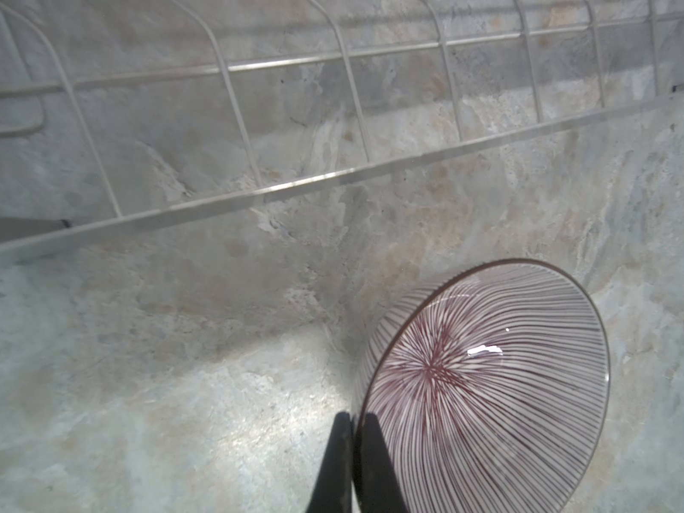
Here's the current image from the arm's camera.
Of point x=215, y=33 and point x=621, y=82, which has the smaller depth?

point x=215, y=33

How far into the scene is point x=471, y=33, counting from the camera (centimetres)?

15.1

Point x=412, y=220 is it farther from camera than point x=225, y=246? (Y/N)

Y

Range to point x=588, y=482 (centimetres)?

19.9

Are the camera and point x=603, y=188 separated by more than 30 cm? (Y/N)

N

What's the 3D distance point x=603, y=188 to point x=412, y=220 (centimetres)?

14.4

